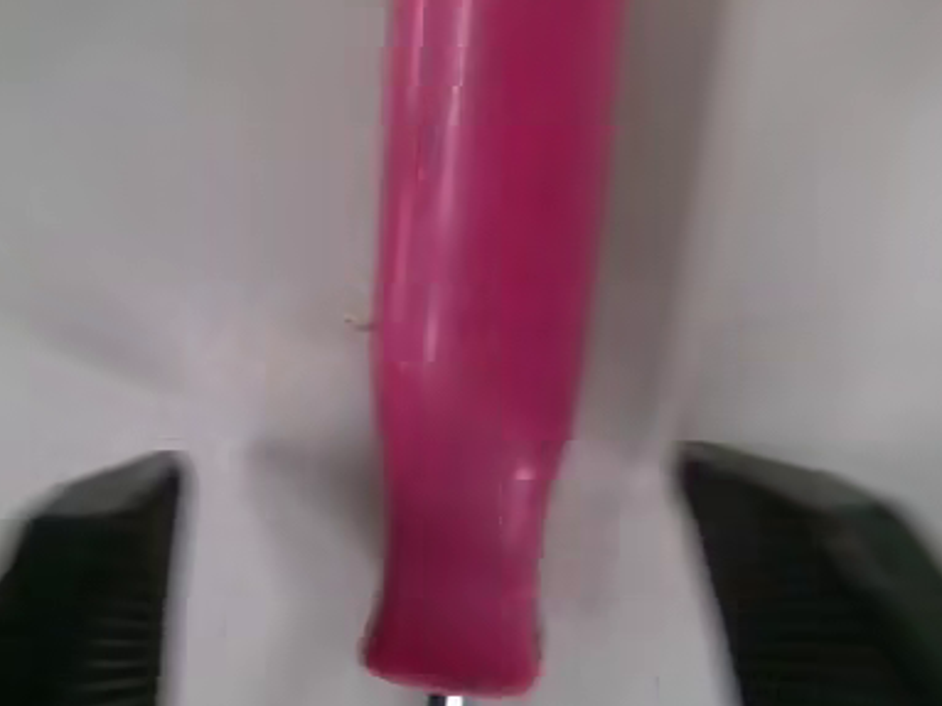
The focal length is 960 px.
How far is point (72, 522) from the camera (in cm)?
8.3
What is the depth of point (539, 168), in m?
0.09
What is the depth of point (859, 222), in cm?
8.9
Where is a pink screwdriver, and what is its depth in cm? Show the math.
Location: (505, 180)
Opposite edges: (375, 391), (573, 404)
Size in the image = √((573 − 375)² + (404 − 391)²) = 198 px
True size ≈ 2.0 cm
Distance from the camera = focal length × true size ÷ size in the image = 960 × 2.0 ÷ 198 = 9.7 cm
